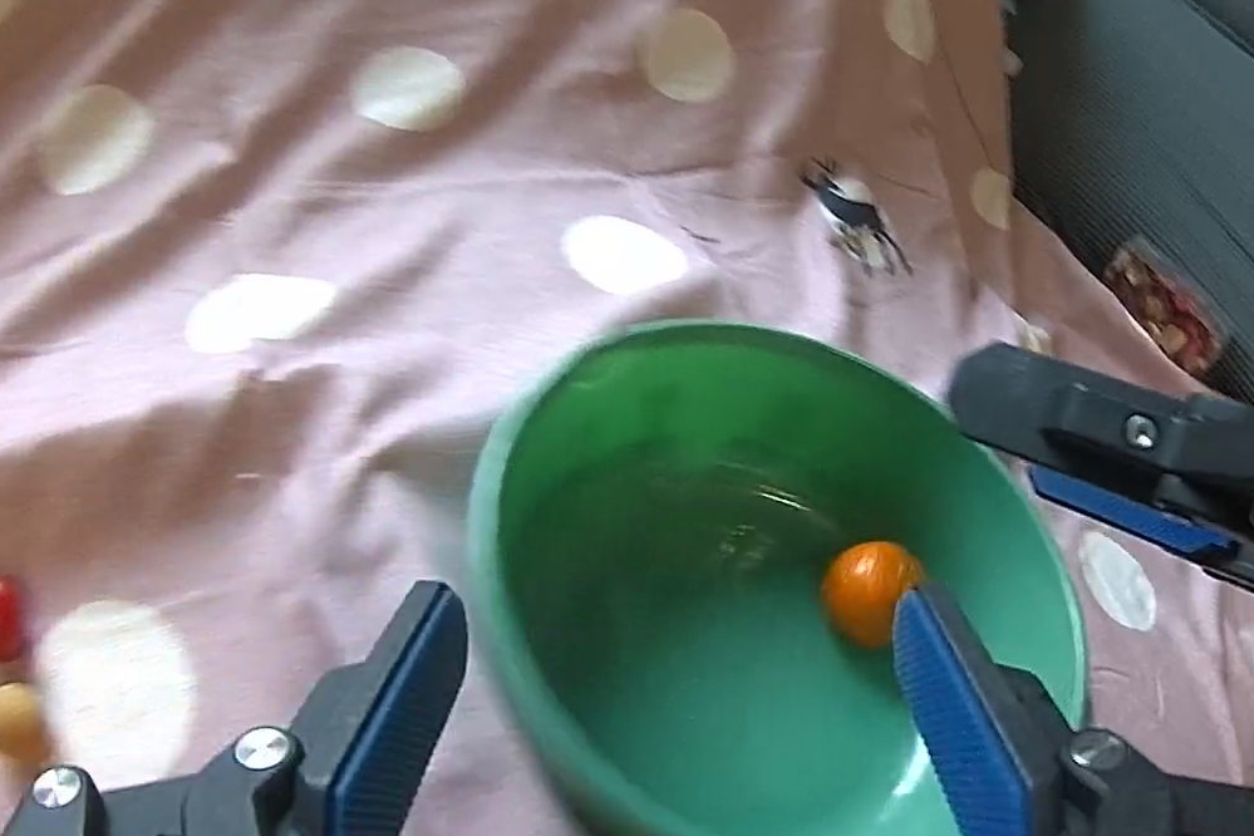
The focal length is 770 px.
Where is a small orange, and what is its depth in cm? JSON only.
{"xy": [869, 578], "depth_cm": 28.1}
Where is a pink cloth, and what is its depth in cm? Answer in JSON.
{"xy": [310, 144], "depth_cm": 38.1}
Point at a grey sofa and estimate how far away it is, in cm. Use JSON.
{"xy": [1252, 107], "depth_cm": 58.5}
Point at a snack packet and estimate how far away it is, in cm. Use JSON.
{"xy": [1164, 320], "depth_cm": 55.5}
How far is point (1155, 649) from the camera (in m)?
0.357
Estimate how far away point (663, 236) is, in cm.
44.6
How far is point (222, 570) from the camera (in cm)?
22.9
